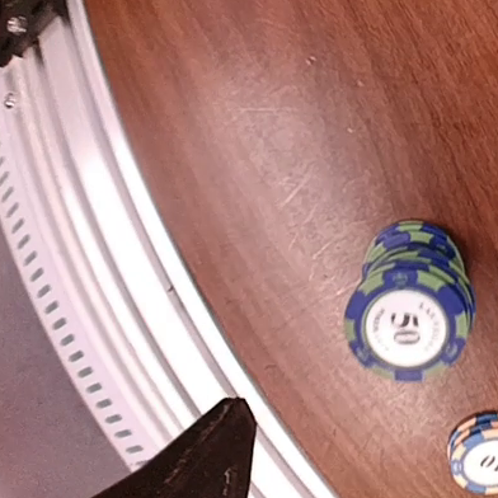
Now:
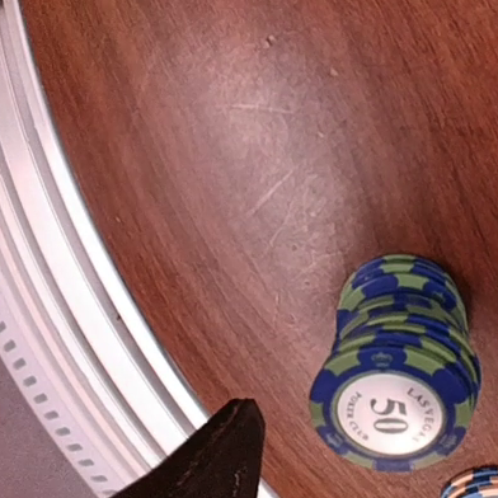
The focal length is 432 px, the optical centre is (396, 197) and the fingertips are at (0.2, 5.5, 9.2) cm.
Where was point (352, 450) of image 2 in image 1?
[376, 362]
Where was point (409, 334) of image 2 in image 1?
[420, 263]
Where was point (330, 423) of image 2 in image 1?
[360, 338]
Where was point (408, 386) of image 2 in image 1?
[420, 301]
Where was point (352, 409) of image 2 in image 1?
[377, 323]
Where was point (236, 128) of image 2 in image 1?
[284, 126]
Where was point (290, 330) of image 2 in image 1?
[324, 287]
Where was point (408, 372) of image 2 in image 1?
[419, 288]
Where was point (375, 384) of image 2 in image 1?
[395, 300]
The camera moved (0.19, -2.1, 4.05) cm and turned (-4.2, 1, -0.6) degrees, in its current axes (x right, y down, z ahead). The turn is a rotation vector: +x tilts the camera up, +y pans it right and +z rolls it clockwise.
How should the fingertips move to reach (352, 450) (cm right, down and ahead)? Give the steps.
In image 1: (376, 362)
Lens distortion: too large to triangulate
Depth ≈ 9.8 cm
Right of the camera ≈ -1.1 cm
Down from the camera ≈ 6.5 cm
From the fingertips = (right, down, depth) − fingertips = (-1.1, 6.5, 9.8) − (0.2, 5.5, 9.2) = (-1.3, 1.0, 0.6) cm
Is that point where the fingertips would close? maybe
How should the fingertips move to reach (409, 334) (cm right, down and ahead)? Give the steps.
In image 1: (420, 263)
Lens distortion: small
With the camera's turn undone = (420, 263) rotated by (4.2, -1, 0.6) degrees = (412, 231)
Shift in y = 231 − 334 = -103 px
Pixels from centre = 231 − 197 = 34 px
Depth = (focal length × move down − pixels from centre × move ahead) ÷ shift = (432 × (-2.1) − 34 × 4.05) ÷ (-103) = (-907.2 − 137.7) ÷ (-103) = -1044.9 ÷ (-103) = 10.1 cm
Right of the camera = (x − centre x) × depth ÷ focal length = (409 − 396) × 10.1 ÷ 432 = 0.3 cm
Down from the camera = (y − centre y) × depth ÷ focal length = (334 − 197) × 10.1 ÷ 432 = 3.2 cm
From the fingertips = (right, down, depth) − fingertips = (0.3, 3.2, 10.1) − (0.2, 5.5, 9.2) = (0.1, -2.3, 0.9) cm
Is that point where the fingertips would close? no
